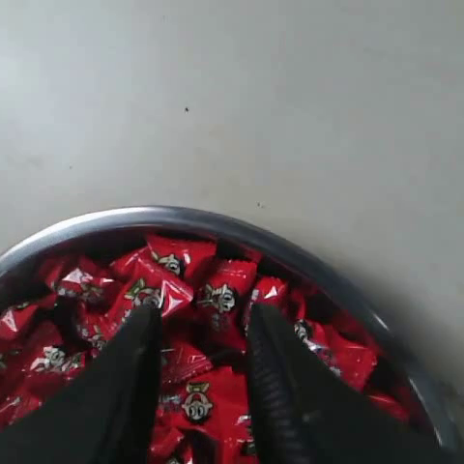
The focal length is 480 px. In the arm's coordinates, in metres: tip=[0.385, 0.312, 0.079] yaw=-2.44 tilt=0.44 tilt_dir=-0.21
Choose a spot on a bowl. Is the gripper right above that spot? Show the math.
Bowl: at (106, 234)
Going straight down, the gripper lands at: (255, 288)
Gap right in the image ~ -0.060 m
Gap up in the image ~ 0.021 m
Image right, in the arm's axes = (cos(yaw), sin(yaw)) = (cos(-2.44), sin(-2.44)) = (-0.764, -0.645)
Image up, in the arm's axes = (-sin(yaw), cos(yaw)) = (0.645, -0.764)
Move = gap right * image right + gap up * image up = -0.060 * (-0.764, -0.645) + 0.021 * (0.645, -0.764) = (0.059, 0.023) m
Target = tip + move = (0.385, 0.312) + (0.059, 0.023) = (0.444, 0.335) m
Length of the move = sqrt(0.059**2 + 0.023**2) = 0.063 m
Lined up (within 0.02 m)? 0.063 >= 0.02, so no
